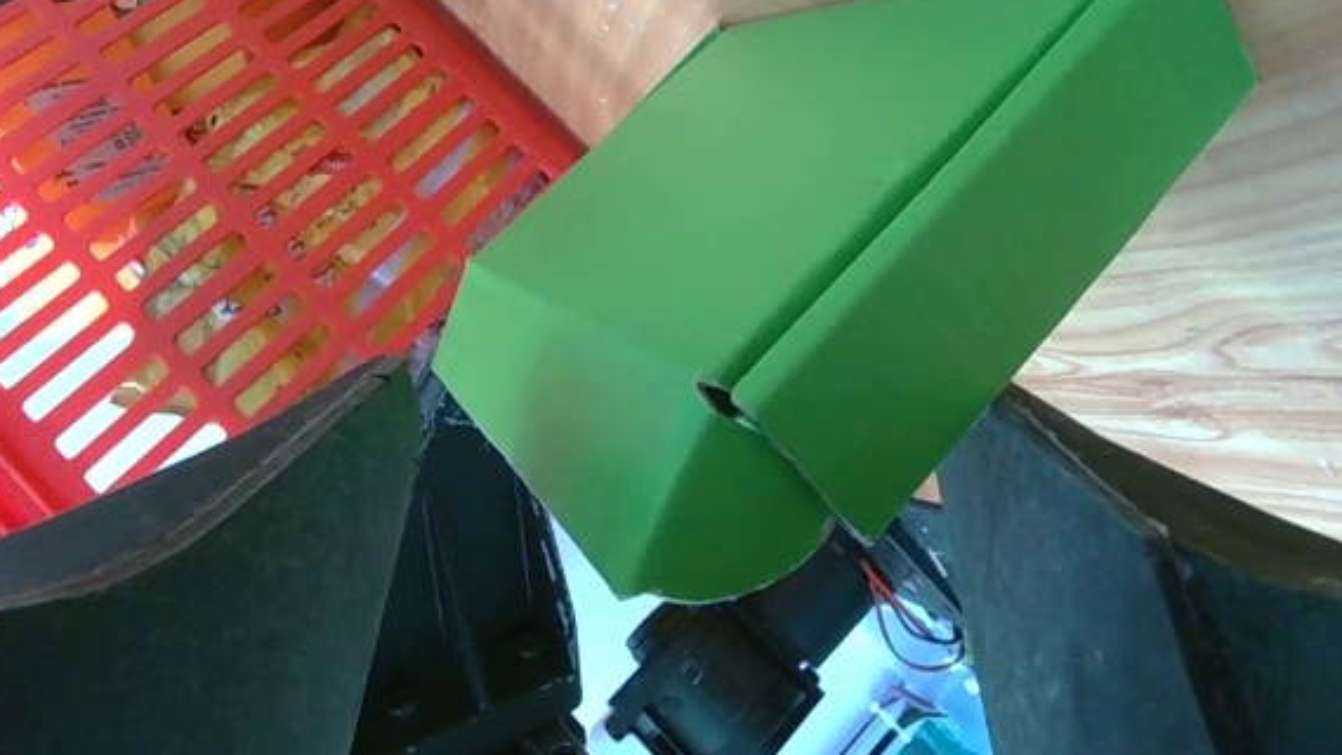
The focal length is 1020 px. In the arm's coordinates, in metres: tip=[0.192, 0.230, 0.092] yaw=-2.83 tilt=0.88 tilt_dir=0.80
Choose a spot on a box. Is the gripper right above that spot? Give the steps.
Box: pixel (755, 310)
Where the gripper would land: (994, 49)
Offset right in the image ~ 0.011 m (as if seen from straight overhead; perspective puts the point's pixel left of the landing spot)
Offset up in the image ~ 0.037 m (as if seen from straight overhead; perspective puts the point's pixel below the landing spot)
Image right, in the arm's axes = (cos(yaw), sin(yaw)) = (cos(-2.83), sin(-2.83)) = (-0.952, -0.307)
Image up, in the arm's axes = (-sin(yaw), cos(yaw)) = (0.307, -0.952)
Move = offset right * image right + offset up * image up = 0.011 * (-0.952, -0.307) + 0.037 * (0.307, -0.952) = (0.001, -0.039) m
Goal = tip + move = (0.192, 0.230) + (0.001, -0.039) = (0.193, 0.191) m
Length of the move = sqrt(0.001**2 + (-0.039)**2) = 0.039 m
Lined up (within 0.02 m)? 0.039 >= 0.02, so no
